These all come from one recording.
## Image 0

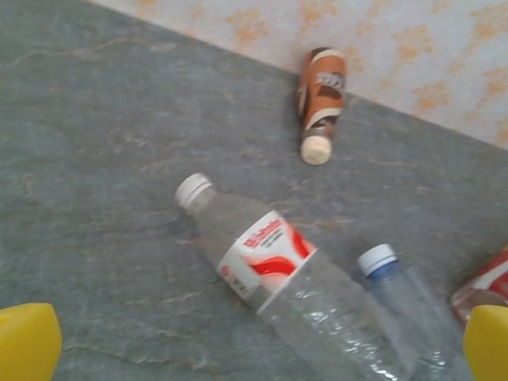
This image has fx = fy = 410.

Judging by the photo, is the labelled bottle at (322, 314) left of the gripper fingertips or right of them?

Right

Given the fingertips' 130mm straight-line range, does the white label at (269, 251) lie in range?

No

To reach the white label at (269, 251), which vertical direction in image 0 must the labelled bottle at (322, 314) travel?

Up

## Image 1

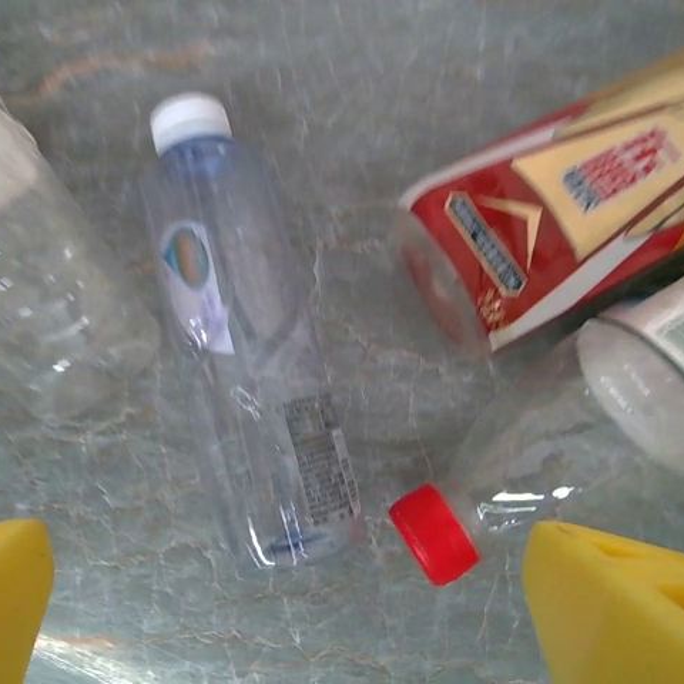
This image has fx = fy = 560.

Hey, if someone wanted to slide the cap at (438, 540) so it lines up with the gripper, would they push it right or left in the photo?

Left

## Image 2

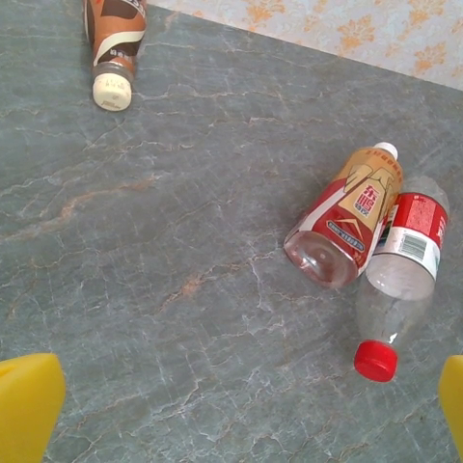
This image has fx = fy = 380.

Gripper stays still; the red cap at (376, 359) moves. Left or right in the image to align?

Left

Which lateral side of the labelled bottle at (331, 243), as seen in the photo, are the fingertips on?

Left

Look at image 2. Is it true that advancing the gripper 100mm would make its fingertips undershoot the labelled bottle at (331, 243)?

Yes

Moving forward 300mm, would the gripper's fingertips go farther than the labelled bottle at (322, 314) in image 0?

Yes

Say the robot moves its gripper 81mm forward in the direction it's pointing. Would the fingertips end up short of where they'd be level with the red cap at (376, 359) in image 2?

Yes

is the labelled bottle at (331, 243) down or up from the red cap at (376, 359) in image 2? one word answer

Up

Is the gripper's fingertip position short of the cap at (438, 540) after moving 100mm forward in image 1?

No

